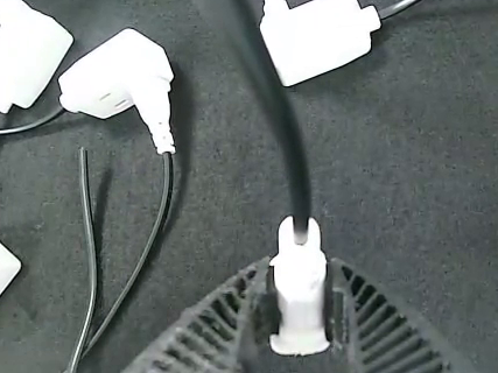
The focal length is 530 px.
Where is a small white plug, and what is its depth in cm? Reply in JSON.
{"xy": [300, 265], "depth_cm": 12.7}
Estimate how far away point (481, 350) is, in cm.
22.3
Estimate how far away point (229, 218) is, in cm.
25.7
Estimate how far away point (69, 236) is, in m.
0.268
